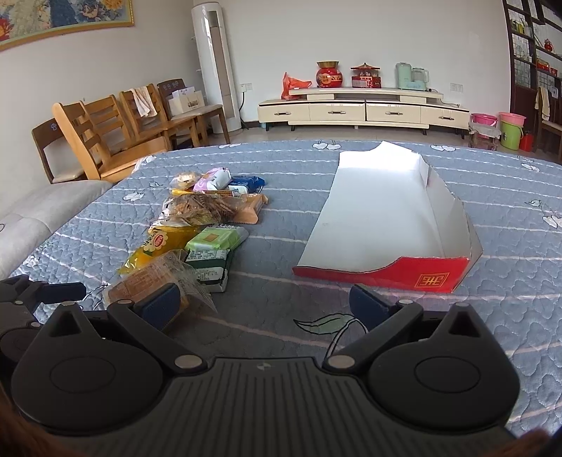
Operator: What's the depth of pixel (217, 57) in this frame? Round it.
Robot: Approximately 250 centimetres.
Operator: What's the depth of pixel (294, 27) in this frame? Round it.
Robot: Approximately 226 centimetres.
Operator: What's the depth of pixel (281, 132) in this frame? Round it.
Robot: Approximately 279 centimetres.
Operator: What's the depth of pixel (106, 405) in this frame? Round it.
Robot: Approximately 4 centimetres.
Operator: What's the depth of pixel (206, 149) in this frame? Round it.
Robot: Approximately 75 centimetres.
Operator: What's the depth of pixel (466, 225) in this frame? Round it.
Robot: Approximately 20 centimetres.
